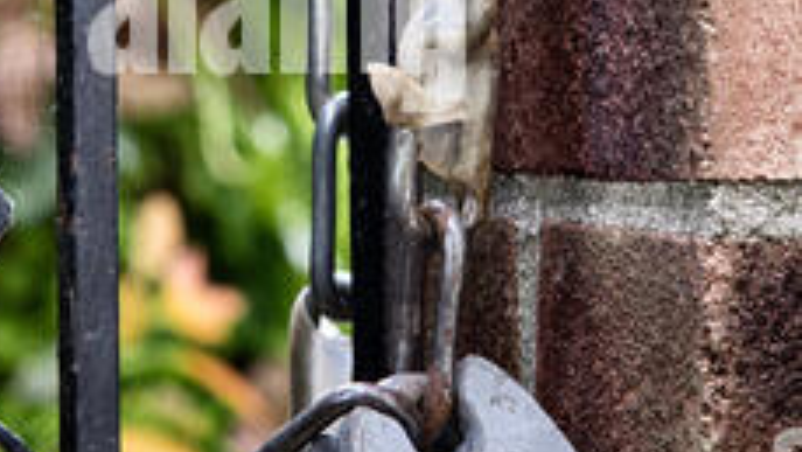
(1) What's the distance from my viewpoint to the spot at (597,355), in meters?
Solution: ~0.782 meters
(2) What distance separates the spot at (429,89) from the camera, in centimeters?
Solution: ~77.5 centimeters
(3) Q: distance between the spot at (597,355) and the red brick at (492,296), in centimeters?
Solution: ~4.2 centimeters
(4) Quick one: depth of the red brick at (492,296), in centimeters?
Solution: ~81.7 centimeters
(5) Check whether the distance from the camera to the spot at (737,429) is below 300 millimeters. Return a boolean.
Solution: false
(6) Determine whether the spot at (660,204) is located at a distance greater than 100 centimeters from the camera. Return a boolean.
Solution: false
